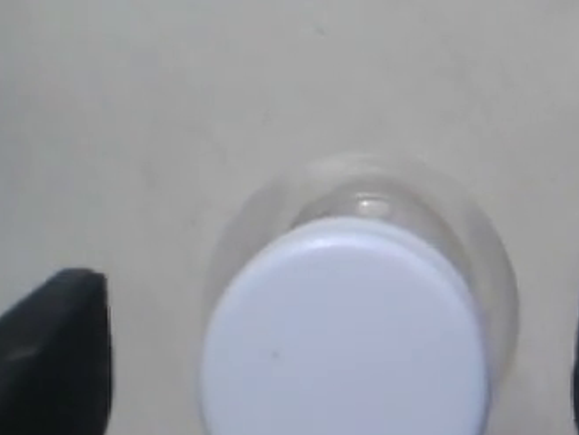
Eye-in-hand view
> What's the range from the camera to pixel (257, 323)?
119 mm
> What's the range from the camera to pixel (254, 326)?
119 mm
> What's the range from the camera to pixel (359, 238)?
118 mm
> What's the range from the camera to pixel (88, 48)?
281 mm
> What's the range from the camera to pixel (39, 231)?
285 mm
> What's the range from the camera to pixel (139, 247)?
281 mm
